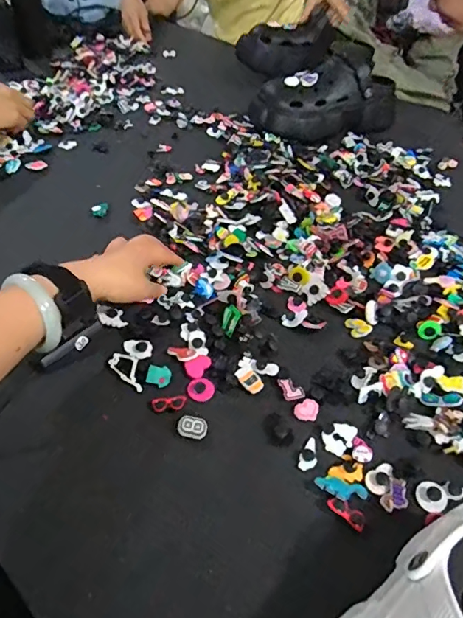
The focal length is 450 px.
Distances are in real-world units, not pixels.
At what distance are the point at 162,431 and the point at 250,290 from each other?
0.199 meters

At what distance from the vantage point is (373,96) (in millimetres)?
790

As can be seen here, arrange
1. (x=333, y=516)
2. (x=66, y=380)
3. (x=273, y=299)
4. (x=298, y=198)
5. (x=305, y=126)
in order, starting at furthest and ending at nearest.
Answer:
(x=305, y=126) > (x=298, y=198) > (x=273, y=299) > (x=66, y=380) > (x=333, y=516)

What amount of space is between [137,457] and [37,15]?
105.3 centimetres

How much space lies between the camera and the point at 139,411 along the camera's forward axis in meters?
0.426

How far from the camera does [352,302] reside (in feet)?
1.733

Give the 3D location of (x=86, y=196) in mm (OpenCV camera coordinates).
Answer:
(-213, -165, 665)

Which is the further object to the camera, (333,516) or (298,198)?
(298,198)

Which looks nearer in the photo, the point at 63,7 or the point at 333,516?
the point at 333,516

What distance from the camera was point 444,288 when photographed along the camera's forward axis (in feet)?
1.830

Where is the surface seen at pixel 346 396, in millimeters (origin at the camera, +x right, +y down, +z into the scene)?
(114, 86, 445)

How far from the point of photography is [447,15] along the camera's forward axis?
893 mm

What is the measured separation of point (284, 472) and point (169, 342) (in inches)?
6.98

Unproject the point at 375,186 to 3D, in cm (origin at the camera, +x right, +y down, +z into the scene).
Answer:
(22.0, -18.8, 69.1)

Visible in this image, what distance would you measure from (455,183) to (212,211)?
41.4cm

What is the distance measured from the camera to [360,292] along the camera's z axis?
0.547 m

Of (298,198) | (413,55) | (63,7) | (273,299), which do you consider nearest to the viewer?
(273,299)

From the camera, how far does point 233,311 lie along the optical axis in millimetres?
501

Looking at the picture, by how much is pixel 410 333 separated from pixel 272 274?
0.566 feet

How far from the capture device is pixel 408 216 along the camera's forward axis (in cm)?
65.3

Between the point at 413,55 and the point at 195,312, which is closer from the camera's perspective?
the point at 195,312

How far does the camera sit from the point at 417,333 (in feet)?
1.679

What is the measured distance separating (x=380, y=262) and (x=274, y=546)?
0.364m
